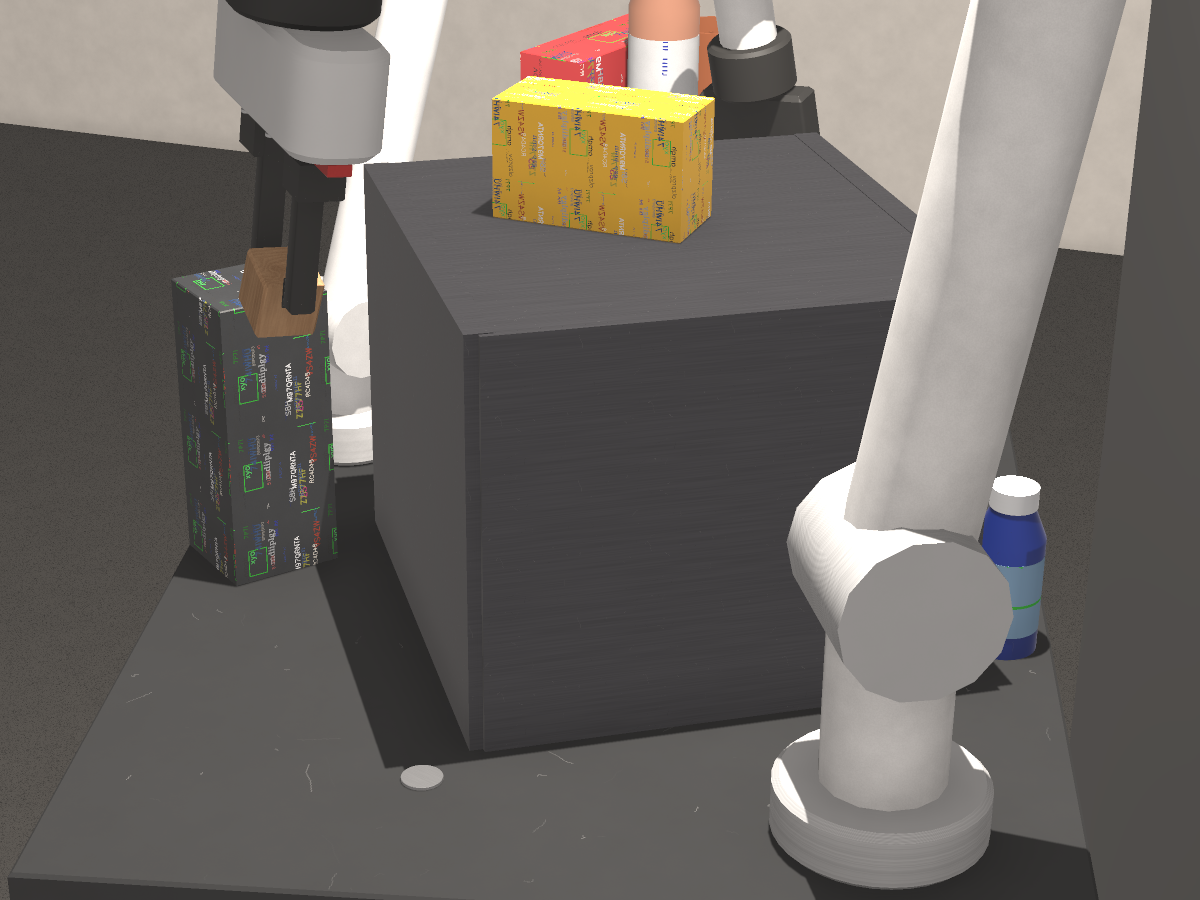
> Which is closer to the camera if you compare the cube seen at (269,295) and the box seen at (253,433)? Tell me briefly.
Pretty sure it's the cube.
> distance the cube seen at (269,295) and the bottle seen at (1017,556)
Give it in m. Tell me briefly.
Approximately 0.55 m.
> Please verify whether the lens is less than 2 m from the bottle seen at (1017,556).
yep
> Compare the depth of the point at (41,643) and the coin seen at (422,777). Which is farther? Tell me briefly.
Probably the point at (41,643).
